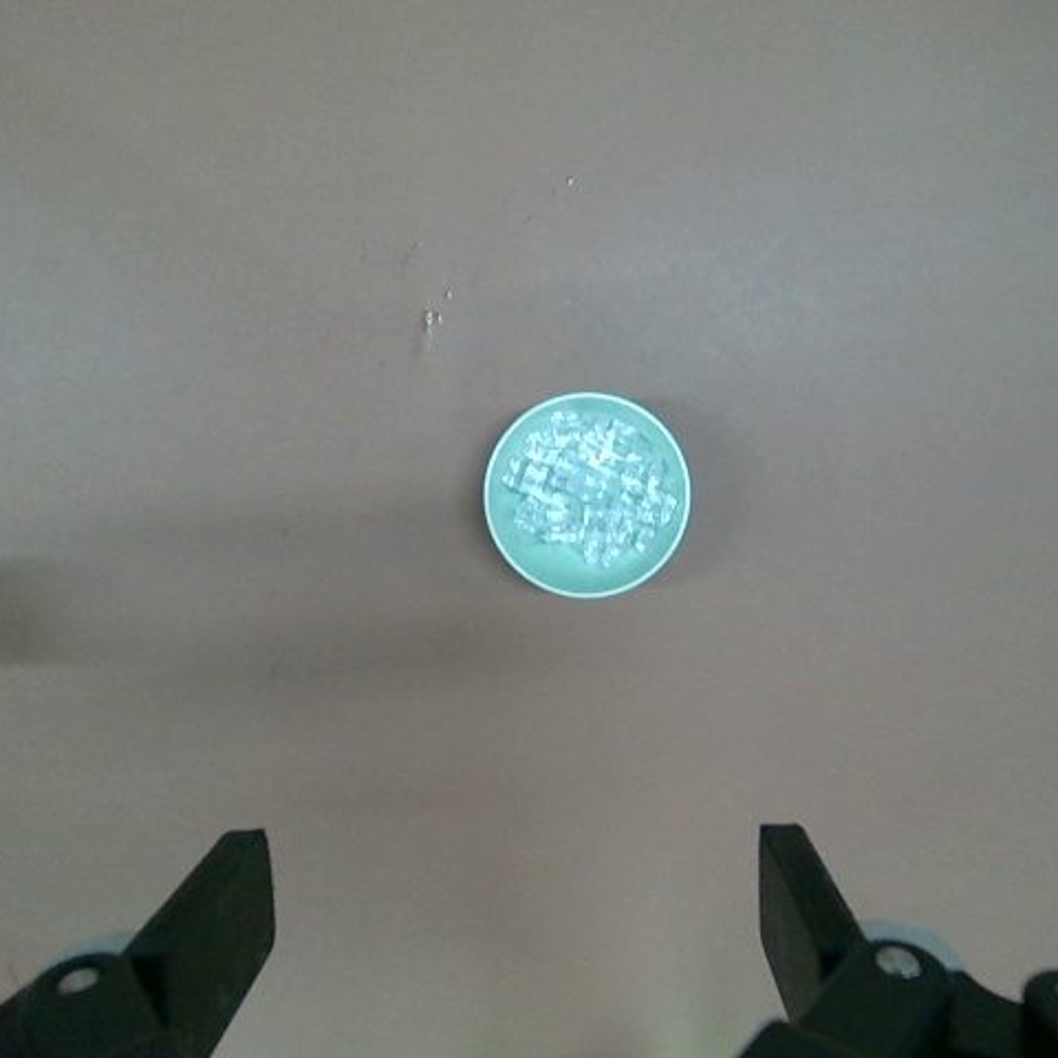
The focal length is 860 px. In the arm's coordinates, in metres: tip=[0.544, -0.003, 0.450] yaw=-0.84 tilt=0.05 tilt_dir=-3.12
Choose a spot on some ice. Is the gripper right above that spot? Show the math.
Ice: at (589, 492)
Spot straight below the gripper: (569, 523)
Offset right in the picture ≈ 0.014 m
Offset up in the picture ≈ 0.021 m
Picture right, in the arm's axes = (cos(yaw), sin(yaw)) = (cos(-0.84), sin(-0.84)) = (0.667, -0.745)
Picture up, in the arm's axes = (-sin(yaw), cos(yaw)) = (0.745, 0.667)
Move = offset right * picture right + offset up * picture up = 0.014 * (0.667, -0.745) + 0.021 * (0.745, 0.667) = (0.025, 0.004) m
New position = tip + move = (0.544, -0.003) + (0.025, 0.004) = (0.569, 0.001) m
Distance to move = sqrt(0.025^2 + 0.004^2) = 0.025 m
Lined up (within 0.02 m)? 0.025 >= 0.02, so no
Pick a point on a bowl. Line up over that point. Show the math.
Bowl: at (512, 541)
Spot straight below the gripper: (569, 523)
Offset right in the picture ≈ -0.039 m
Offset up in the picture ≈ -0.011 m
Picture right, in the arm's axes = (cos(yaw), sin(yaw)) = (cos(-0.84), sin(-0.84)) = (0.667, -0.745)
Picture up, in the arm's axes = (-sin(yaw), cos(yaw)) = (0.745, 0.667)
Move = offset right * picture right + offset up * picture up = -0.039 * (0.667, -0.745) + (-0.011) * (0.745, 0.667) = (-0.034, 0.022) m
New position = tip + move = (0.544, -0.003) + (-0.034, 0.022) = (0.510, 0.019) m
Distance to move = sqrt((-0.034)^2 + 0.022^2) = 0.040 m
Lined up to begin with (within 0.02 m)? 0.040 >= 0.02, so no
